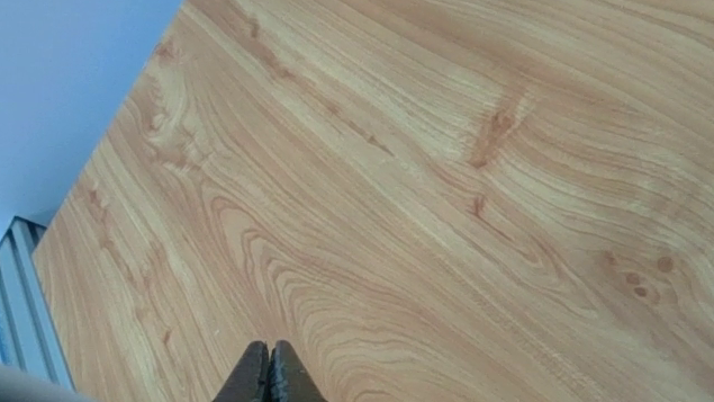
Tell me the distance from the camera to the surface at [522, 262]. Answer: About 11.0 inches from the camera.
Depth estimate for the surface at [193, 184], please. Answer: The camera is 17.7 inches from the surface at [193, 184].
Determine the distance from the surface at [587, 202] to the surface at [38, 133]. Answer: Approximately 18.5 inches.
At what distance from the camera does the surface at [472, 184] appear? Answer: Somewhere near 12.1 inches.
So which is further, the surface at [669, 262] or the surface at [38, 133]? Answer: I'd go with the surface at [38, 133].
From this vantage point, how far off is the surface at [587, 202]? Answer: Roughly 10.7 inches from the viewpoint.
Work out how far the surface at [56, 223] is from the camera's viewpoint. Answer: That's 22.3 inches.
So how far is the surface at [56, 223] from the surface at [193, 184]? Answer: The distance is about 7.4 inches.
